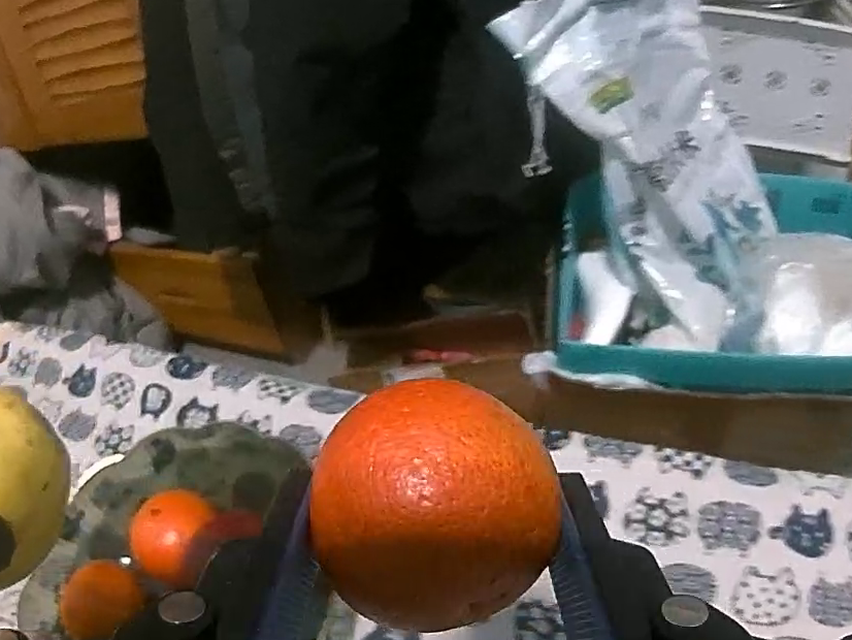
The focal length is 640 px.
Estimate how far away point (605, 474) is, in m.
0.39
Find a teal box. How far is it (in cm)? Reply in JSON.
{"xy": [806, 204], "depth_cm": 63.0}
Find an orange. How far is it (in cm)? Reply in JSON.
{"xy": [433, 489], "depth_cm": 9.4}
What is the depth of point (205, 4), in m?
0.54
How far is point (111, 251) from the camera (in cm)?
100.3
